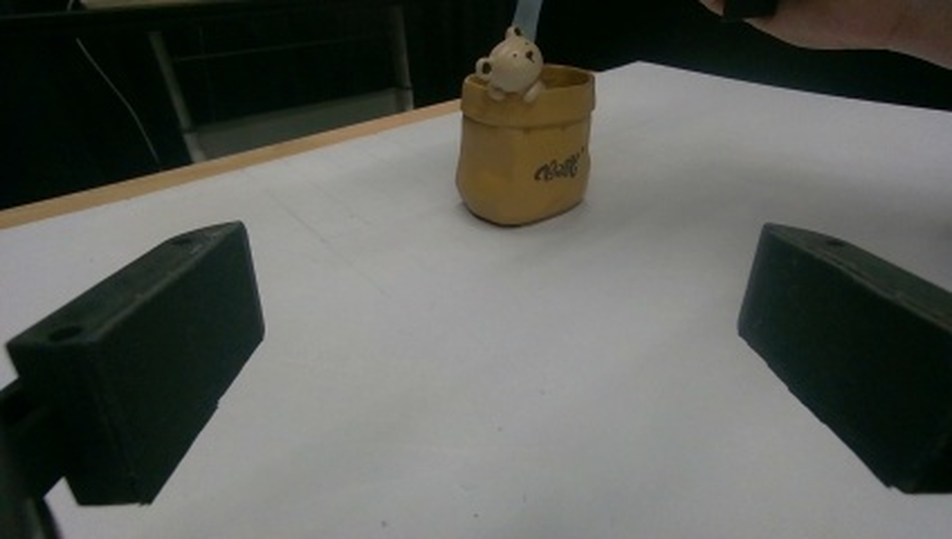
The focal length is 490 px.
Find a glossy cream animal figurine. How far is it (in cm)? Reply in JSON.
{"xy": [510, 68], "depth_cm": 23.6}
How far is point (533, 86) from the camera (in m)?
0.247
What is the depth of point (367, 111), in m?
1.795
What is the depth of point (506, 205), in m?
0.279
